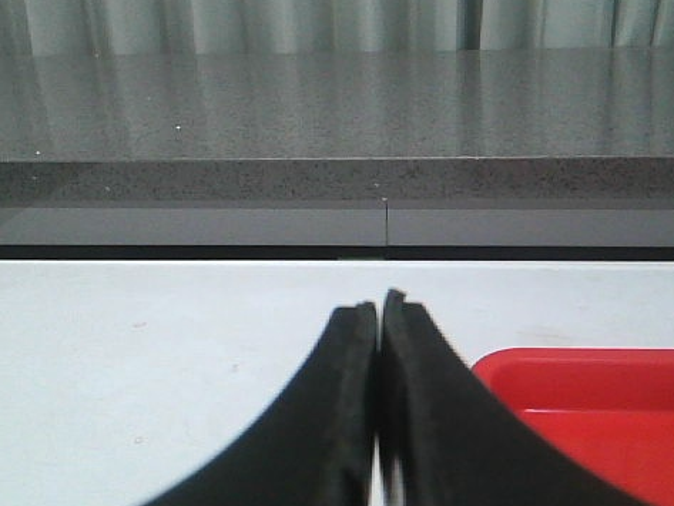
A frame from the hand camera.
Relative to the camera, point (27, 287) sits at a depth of 63.6 centimetres.
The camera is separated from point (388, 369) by 10.8 centimetres.
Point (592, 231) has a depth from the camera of 61.4 centimetres.
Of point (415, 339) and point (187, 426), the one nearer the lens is point (415, 339).
